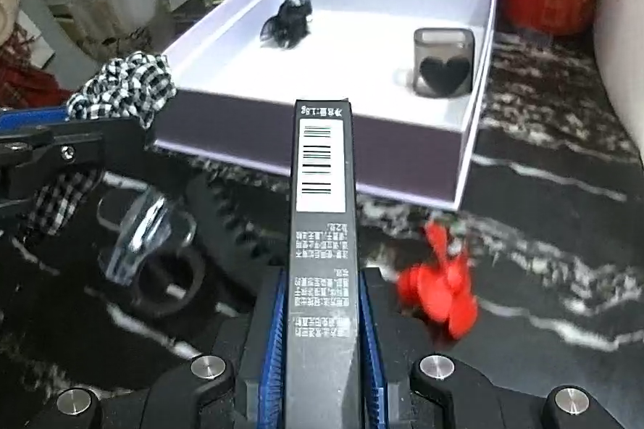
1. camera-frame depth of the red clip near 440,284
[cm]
18.7
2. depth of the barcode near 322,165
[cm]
12.7
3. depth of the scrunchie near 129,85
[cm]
16.7
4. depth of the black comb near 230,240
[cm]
23.4
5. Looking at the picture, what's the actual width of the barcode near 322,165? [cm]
1.3
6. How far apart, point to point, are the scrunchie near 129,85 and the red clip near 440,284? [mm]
157
